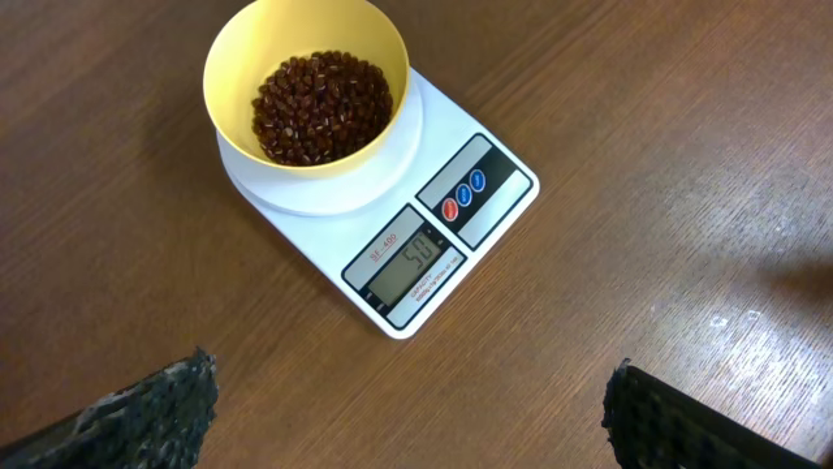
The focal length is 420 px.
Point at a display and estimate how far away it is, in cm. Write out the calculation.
Pixel: (418, 254)
Edge pixels: (379, 296), (430, 241)
Apparent span = √((430 − 379)² + (296 − 241)²) = 75 px
Real span ≈ 5.1 cm
Distance = focal length × real span / apparent span = 420 × 5.1 / 75 = 28.6 cm
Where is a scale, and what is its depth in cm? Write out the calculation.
Pixel: (395, 226)
Edge pixels: (300, 250), (445, 97)
Apparent span = √((445 − 300)² + (250 − 97)²) = 211 px
Real span ≈ 15.1 cm
Distance = focal length × real span / apparent span = 420 × 15.1 / 211 = 30.1 cm
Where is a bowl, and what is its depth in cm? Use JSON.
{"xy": [279, 30], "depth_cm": 27.4}
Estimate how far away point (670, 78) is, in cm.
34.0
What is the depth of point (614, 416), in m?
0.098
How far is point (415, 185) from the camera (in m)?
0.294
